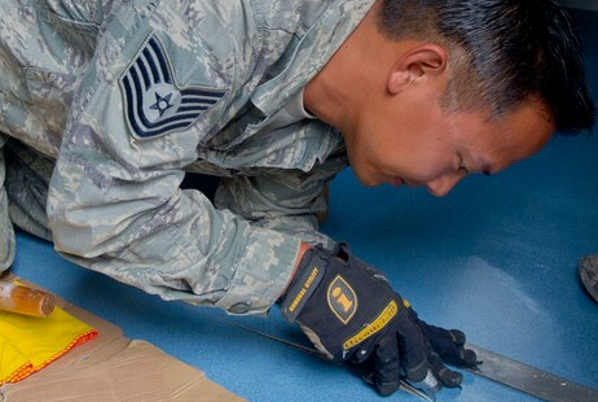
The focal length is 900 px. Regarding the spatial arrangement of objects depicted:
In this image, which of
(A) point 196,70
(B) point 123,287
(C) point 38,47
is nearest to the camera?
(A) point 196,70

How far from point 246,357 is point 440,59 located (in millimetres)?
495

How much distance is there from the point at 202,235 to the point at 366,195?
0.76m

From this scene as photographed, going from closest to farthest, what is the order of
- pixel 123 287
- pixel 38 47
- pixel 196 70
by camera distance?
pixel 196 70 → pixel 38 47 → pixel 123 287

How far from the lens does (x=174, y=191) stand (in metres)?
1.06

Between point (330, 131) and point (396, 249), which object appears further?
point (396, 249)

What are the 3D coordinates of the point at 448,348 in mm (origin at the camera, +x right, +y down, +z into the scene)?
(197, 193, 1230)

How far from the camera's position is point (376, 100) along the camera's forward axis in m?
1.09

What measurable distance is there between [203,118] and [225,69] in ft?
0.22

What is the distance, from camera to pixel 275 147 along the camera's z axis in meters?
1.27

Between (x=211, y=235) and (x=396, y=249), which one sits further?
(x=396, y=249)

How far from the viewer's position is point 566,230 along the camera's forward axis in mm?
1676

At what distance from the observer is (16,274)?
1.46 m

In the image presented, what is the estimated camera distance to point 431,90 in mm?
1040

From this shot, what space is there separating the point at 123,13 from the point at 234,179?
0.54 metres

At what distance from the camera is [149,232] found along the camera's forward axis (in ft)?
3.47

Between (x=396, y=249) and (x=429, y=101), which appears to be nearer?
(x=429, y=101)

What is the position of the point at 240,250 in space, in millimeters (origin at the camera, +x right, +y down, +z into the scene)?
(-73, 61, 1118)

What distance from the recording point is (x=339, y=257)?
48.3 inches

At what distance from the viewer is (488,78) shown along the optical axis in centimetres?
102

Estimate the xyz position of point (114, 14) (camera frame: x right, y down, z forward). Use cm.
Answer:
(-21, -21, 101)

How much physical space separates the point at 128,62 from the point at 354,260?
0.43m

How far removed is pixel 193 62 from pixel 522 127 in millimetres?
381
